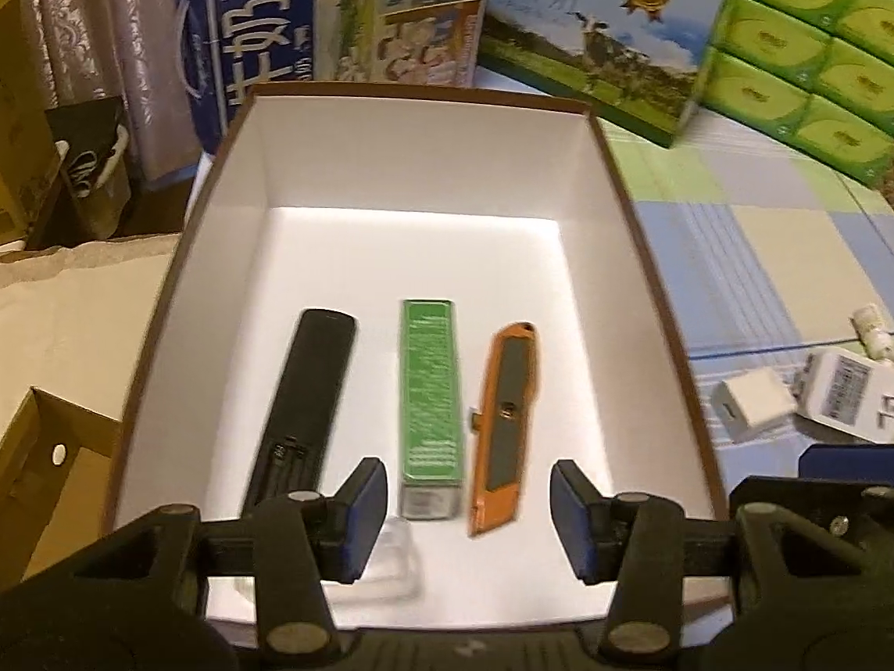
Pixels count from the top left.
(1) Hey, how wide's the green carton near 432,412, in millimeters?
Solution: about 32 millimeters
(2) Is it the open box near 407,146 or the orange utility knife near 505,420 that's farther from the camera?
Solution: the open box
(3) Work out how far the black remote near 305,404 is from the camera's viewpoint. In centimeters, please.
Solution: about 33.9 centimeters
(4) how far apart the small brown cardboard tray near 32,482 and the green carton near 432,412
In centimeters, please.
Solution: about 50.3 centimeters
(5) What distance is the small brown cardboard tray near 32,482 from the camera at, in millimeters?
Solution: about 481 millimeters
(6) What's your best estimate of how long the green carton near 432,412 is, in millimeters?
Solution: about 126 millimeters
